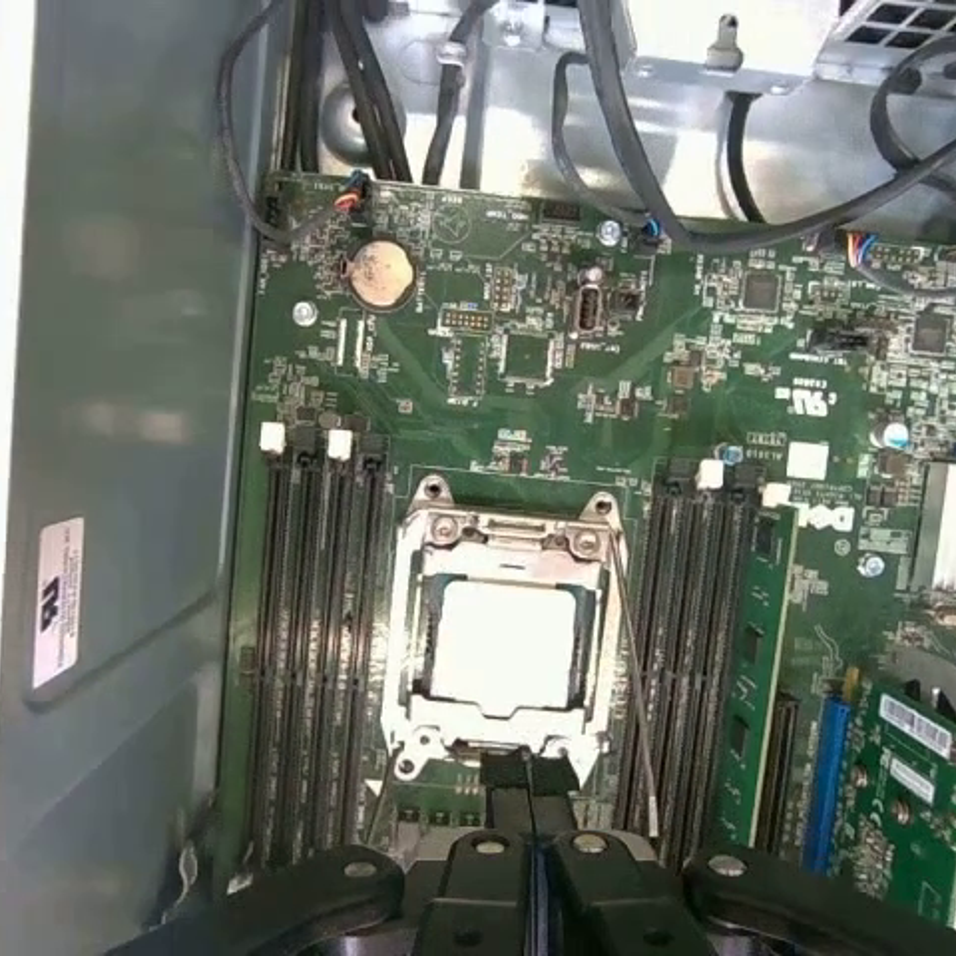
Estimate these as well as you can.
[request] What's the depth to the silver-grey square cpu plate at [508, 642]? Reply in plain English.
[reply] The silver-grey square cpu plate at [508, 642] sits about 25.8 cm away.
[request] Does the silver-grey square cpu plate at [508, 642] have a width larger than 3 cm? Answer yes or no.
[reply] Yes.
